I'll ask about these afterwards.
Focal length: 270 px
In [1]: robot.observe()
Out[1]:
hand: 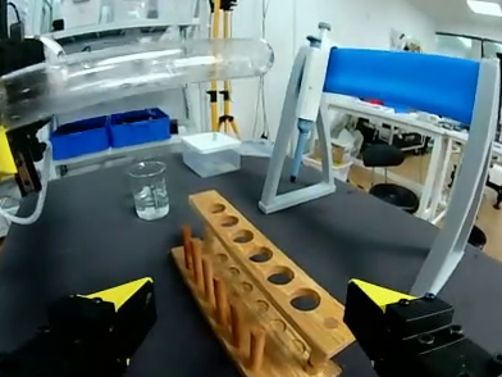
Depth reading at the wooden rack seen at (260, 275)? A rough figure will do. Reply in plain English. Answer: 20 cm, roughly.
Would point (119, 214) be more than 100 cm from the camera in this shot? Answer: No
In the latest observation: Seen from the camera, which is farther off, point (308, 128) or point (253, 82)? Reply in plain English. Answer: Point (253, 82) is deeper.
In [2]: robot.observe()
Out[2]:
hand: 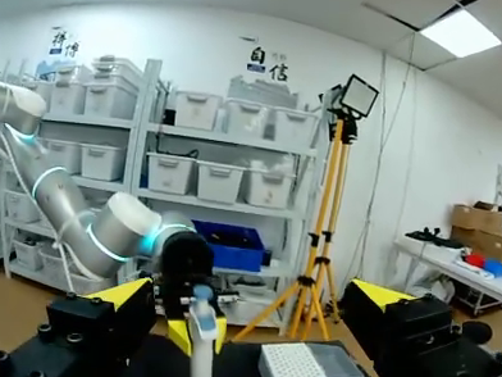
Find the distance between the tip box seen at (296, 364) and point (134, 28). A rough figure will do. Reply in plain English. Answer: Roughly 263 cm in a straight line.
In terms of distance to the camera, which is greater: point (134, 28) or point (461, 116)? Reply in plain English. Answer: My answer is point (461, 116).
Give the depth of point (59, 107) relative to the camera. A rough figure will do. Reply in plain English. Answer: 149 cm from the camera.
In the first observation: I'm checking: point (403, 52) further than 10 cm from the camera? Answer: Yes
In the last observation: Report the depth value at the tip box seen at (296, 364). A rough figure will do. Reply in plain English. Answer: Looks like 45 cm.
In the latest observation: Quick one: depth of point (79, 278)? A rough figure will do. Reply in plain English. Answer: Close to 145 cm.
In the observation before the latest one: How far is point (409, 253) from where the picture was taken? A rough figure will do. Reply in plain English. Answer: Point (409, 253) sits about 33 cm away.
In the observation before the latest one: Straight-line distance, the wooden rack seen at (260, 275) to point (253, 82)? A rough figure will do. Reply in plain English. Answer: 261 cm
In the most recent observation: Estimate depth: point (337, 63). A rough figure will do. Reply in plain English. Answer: Depth: 227 cm.
